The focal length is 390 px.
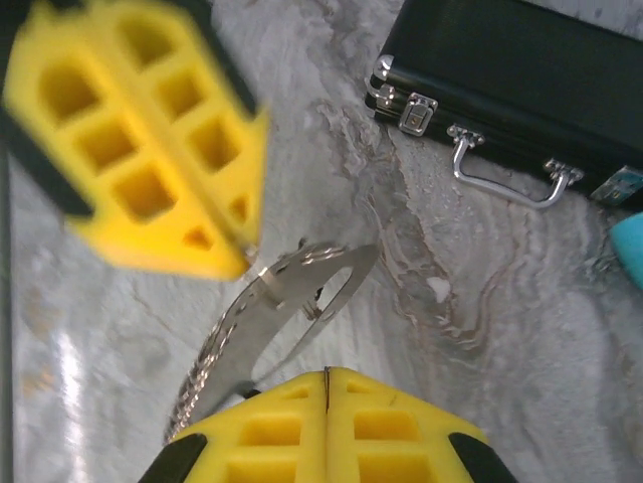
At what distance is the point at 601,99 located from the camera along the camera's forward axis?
36.0cm

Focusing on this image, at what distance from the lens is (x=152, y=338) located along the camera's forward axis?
10.20 inches

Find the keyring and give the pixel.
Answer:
[272,283]

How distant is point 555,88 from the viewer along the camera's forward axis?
0.359 meters

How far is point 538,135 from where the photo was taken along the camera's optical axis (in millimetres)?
342

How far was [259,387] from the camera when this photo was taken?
9.99 inches

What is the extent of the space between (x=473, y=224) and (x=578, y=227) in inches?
4.17

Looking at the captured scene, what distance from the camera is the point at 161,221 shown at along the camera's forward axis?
0.272ft

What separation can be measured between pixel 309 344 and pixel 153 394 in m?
0.104

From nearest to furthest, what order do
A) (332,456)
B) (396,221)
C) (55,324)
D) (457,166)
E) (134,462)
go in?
1. (332,456)
2. (134,462)
3. (55,324)
4. (396,221)
5. (457,166)

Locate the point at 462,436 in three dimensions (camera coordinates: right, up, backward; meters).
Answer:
(0.022, -0.031, -0.062)

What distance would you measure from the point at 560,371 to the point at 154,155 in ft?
1.040

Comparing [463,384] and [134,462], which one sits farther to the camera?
[463,384]

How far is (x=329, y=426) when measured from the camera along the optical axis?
6.6 cm

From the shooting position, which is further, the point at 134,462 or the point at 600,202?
the point at 600,202

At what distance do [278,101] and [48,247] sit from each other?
0.782ft

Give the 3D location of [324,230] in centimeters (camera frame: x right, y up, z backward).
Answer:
(0.1, 0.9, -32.1)

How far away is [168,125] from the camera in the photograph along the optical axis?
83mm
